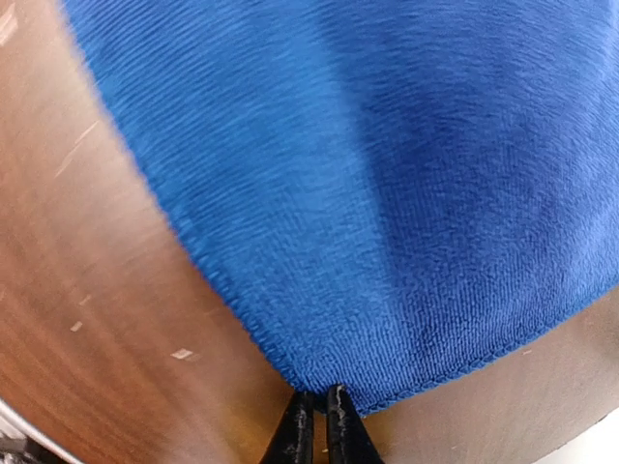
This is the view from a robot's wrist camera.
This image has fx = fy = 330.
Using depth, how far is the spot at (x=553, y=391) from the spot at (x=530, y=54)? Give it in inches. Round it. Just about 6 in.
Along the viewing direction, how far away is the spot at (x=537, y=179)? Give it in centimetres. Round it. About 7 cm.
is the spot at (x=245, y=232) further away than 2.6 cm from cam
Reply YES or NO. YES
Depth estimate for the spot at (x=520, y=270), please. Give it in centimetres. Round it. Roughly 8 cm.
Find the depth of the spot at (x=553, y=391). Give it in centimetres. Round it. The spot at (x=553, y=391) sits about 13 cm away.
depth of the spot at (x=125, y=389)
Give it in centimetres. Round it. The depth is 9 cm.
